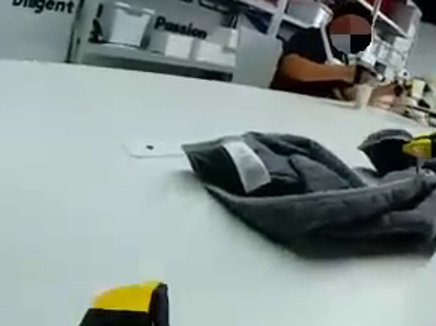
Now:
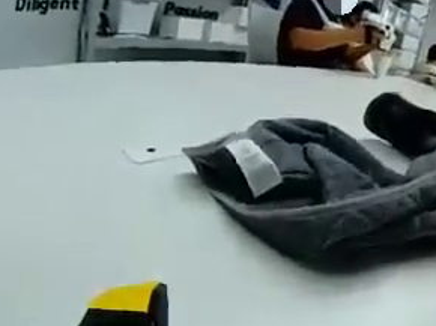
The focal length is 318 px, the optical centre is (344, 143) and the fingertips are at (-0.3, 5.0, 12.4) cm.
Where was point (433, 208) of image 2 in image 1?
[403, 209]
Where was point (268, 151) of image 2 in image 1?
[259, 156]
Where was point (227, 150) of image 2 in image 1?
[224, 149]
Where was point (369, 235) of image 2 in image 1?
[348, 226]
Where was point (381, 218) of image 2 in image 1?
[358, 210]
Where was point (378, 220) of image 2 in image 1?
[355, 211]
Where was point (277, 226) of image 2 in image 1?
[267, 213]
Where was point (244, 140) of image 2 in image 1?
[239, 142]
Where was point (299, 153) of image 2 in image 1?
[285, 162]
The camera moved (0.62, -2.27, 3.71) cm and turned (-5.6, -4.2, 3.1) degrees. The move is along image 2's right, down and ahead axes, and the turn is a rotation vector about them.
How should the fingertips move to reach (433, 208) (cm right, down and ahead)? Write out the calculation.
In image 1: (403, 209)
Lens distortion: small
Without the rotation = (403, 209) rotated by (5.6, 4.2, -3.1) degrees = (429, 174)
Shift in y = 174 − 208 = -34 px
Pixels from centre = 174 − 143 = 31 px
Depth = (focal length × move down − pixels from centre × move ahead) / shift = (318 × (-2.27) − 31 × 3.71) / (-34) = (-721.86 − 115.01) / (-34) = -836.87 / (-34) = 24.6 cm
Right of the camera ≈ 7.2 cm
Down from the camera ≈ 5.2 cm
Offset = (right, down, depth) − fingertips = (7.2, 5.2, 24.6) − (-0.3, 5.0, 12.4) = (7.5, 0.2, 12.2) cm
Between the fingers? no
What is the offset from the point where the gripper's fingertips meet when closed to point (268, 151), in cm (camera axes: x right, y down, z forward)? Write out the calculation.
In image 1: (259, 156)
Lens distortion: small
Without the rotation = (259, 156) rotated by (5.6, 4.2, -3.1) degrees = (284, 129)
Shift in y = 129 − 151 = -22 px
Pixels from centre = 129 − 143 = -14 px
Depth = (focal length × move down − pixels from centre × move ahead) / shift = (318 × (-2.27) − (-14) × 3.71) / (-22) = (-721.86 − (-51.94)) / (-22) = -669.92 / (-22) = 30.5 cm
Right of the camera ≈ -7.4 cm
Down from the camera ≈ 0.9 cm
Offset = (right, down, depth) − fingertips = (-7.4, 0.9, 30.5) − (-0.3, 5.0, 12.4) = (-7.1, -4.1, 18.1) cm
Between the fingers? no
